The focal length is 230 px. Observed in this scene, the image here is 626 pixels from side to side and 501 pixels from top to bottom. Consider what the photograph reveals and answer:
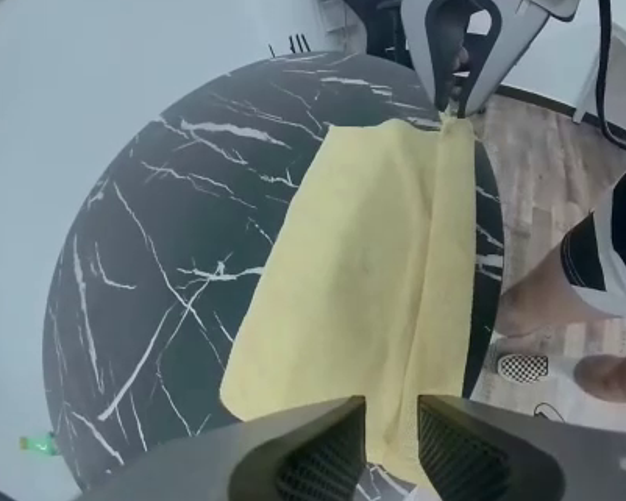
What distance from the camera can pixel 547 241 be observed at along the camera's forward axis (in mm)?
673

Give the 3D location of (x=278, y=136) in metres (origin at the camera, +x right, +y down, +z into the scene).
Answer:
(-0.044, -0.133, 0.277)

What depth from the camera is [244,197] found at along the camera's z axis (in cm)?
24.4

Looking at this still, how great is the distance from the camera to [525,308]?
31.7cm

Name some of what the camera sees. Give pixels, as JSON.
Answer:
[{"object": "narrow band", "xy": [447, 233]}]

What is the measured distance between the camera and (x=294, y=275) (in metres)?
0.181

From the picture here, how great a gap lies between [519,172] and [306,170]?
1.213 metres

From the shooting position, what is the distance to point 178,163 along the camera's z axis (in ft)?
1.113

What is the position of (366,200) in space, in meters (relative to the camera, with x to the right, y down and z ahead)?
(0.042, -0.042, 0.191)

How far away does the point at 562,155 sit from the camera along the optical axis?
80.9 cm

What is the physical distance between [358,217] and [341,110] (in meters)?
0.164

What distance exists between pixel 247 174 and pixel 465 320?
0.250 metres

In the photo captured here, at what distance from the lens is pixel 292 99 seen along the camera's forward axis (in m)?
0.317

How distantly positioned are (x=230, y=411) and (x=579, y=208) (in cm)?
143.6

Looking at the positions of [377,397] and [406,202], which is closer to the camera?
[377,397]

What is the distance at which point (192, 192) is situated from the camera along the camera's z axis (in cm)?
28.5

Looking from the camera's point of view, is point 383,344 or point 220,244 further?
point 220,244

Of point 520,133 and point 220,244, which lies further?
point 520,133
